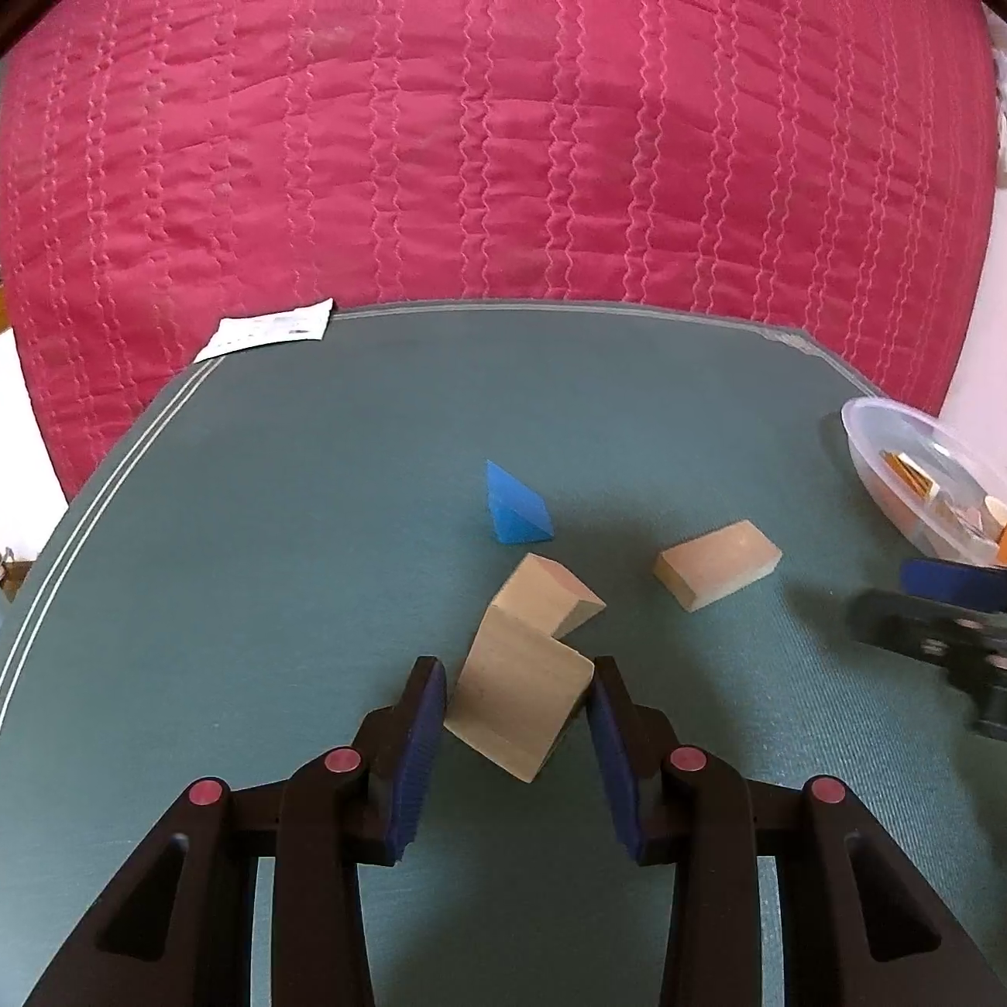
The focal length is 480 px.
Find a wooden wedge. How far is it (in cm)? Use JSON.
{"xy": [555, 596], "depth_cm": 17.6}
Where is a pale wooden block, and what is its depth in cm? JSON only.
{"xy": [517, 713], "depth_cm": 11.4}
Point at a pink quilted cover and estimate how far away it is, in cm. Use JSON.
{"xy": [478, 155], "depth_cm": 39.6}
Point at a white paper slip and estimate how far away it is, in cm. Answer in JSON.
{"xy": [269, 329], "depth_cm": 42.3}
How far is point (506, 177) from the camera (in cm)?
41.8
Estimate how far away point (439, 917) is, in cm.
10.5
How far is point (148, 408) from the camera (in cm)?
31.7
